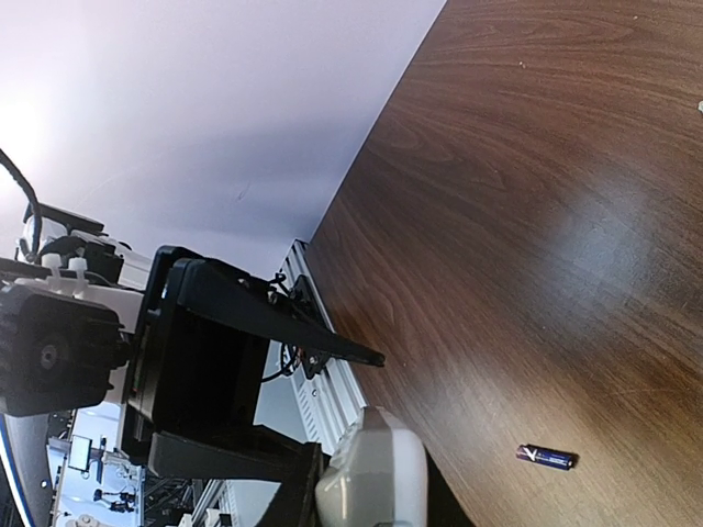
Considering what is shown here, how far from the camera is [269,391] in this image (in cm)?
63.1

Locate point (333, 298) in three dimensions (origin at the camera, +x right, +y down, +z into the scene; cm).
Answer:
(-3.4, 5.4, 54.2)

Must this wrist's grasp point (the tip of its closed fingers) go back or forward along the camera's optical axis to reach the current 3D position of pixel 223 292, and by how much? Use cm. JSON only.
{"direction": "forward", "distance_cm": 3.9}

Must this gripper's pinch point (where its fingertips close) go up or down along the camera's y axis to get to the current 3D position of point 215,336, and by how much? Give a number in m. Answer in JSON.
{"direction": "up", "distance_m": 0.021}

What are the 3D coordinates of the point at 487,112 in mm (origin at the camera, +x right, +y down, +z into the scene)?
(146, -166, 378)

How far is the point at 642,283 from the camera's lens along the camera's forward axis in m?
0.20

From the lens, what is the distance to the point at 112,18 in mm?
430

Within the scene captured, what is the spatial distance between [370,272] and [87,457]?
3.51m

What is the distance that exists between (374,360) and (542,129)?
0.29 m

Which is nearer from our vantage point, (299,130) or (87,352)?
(87,352)

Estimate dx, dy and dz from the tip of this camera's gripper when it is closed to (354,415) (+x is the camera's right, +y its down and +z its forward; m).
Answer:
(-0.005, 0.125, 0.318)

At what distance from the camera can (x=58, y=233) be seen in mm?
343

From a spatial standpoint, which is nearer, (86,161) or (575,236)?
(575,236)

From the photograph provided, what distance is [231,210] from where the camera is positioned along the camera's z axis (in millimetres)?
668

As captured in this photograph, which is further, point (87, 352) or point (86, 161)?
point (86, 161)

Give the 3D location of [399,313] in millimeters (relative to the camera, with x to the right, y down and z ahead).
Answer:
(47, 57, 406)

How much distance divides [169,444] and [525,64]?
445 mm

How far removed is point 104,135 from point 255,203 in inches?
12.31

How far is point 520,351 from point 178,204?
61.2 cm

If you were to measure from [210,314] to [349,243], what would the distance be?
428mm

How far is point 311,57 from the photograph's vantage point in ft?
1.85

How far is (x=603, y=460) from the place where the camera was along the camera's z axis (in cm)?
17.8

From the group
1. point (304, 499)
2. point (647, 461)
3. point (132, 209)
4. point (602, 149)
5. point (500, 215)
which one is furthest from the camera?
point (132, 209)

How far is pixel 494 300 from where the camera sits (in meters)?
0.30

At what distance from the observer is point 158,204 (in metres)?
0.62

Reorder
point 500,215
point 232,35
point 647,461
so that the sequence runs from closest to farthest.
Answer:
point 647,461, point 500,215, point 232,35

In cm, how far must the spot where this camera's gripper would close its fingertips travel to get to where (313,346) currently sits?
4.6
